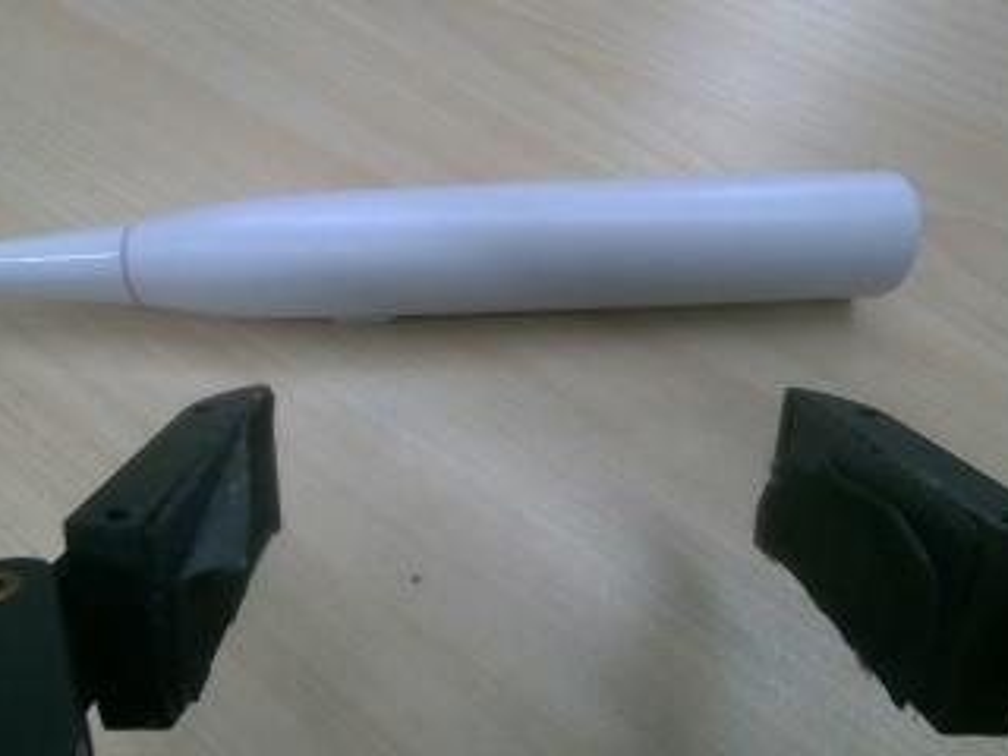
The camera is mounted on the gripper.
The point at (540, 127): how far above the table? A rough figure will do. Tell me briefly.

Relative to the table, the height of the point at (540, 127) is 0 cm.

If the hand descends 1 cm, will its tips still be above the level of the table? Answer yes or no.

yes

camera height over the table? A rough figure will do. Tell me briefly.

The lens's height over the table is 13 cm.

